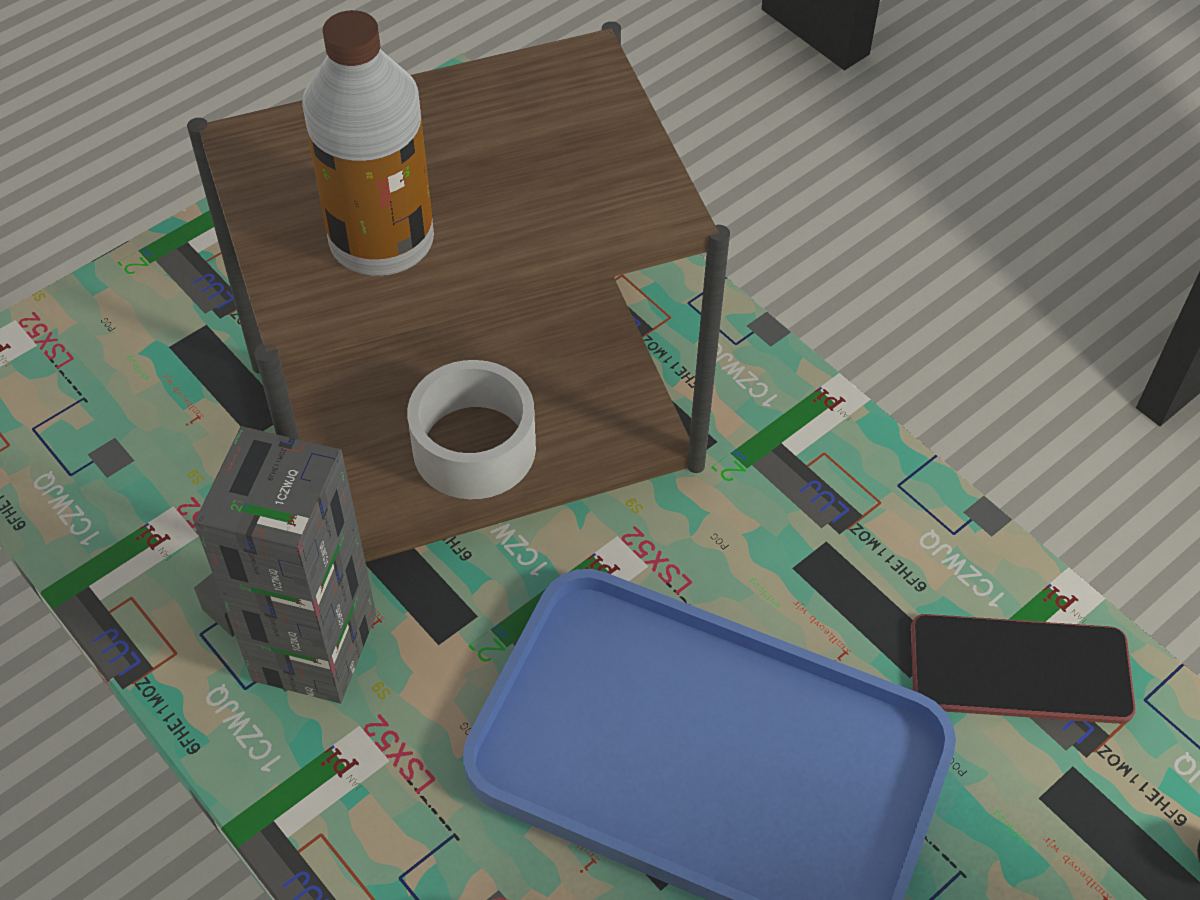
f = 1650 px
Measured in 3D, the distance from pixel (x=615, y=743) to the tray at (x=707, y=749) is 6.2 centimetres.
The box at (x=289, y=562) and the bottle at (x=368, y=151) are 24.7 centimetres apart.
Depth comparison of pixel (x=1045, y=760) and the bottle at (x=368, y=151): the farther is pixel (x=1045, y=760).
distance from pixel (x=873, y=892) to pixel (x=729, y=291) is roughly 50.9 centimetres
